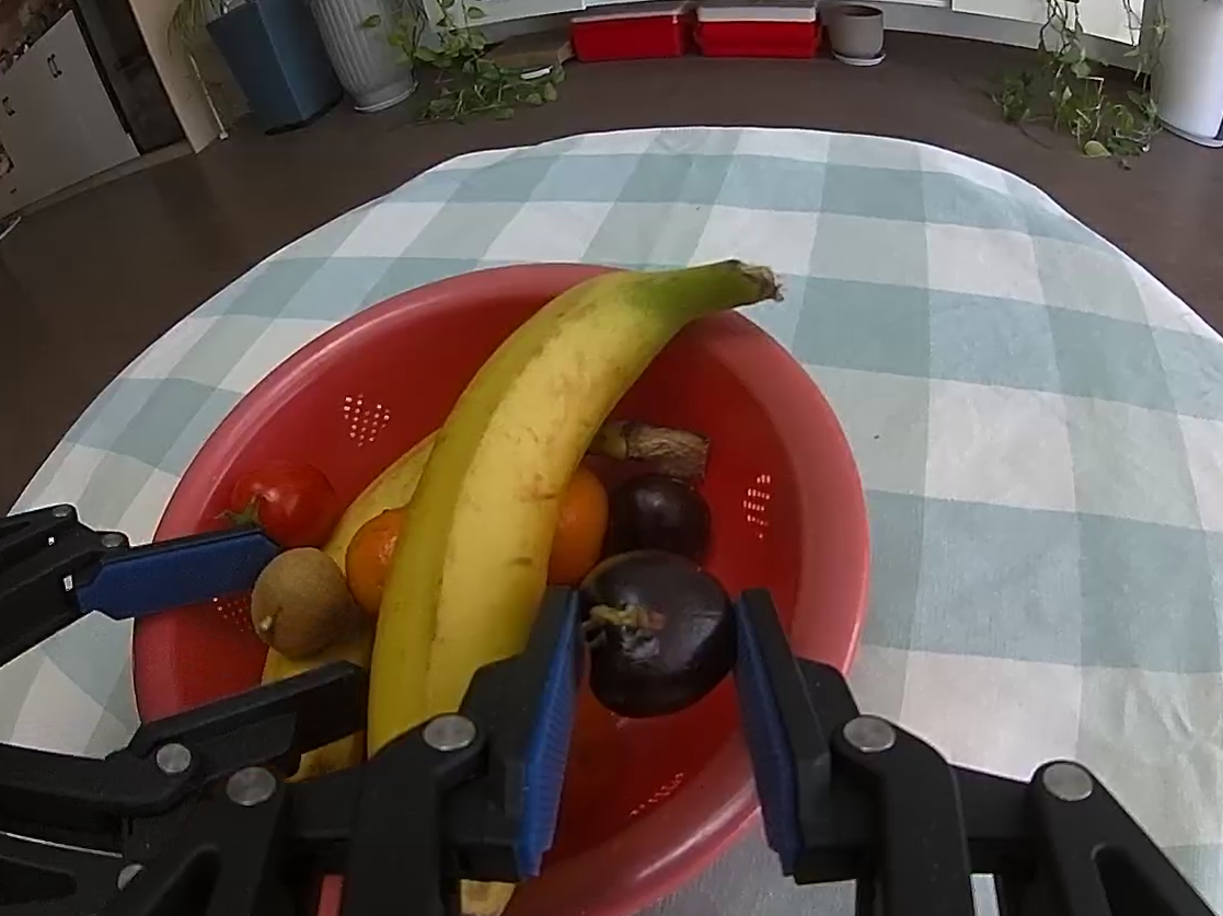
### Which way does the tomato at (289, 497) travel if it's shoved inward, toward the photo's middle, right or left?
right

### Does the orange at (368, 546) lie within pixel columns width / 2 to width?
no

### Sweeping across the picture rightward, which of the orange at (368, 546) or the dark purple fruit at (660, 625) gets touched first?
the orange

### Would the NumPy slice img[:, :img.shape[1] // 2] include the tomato at (289, 497)?
yes

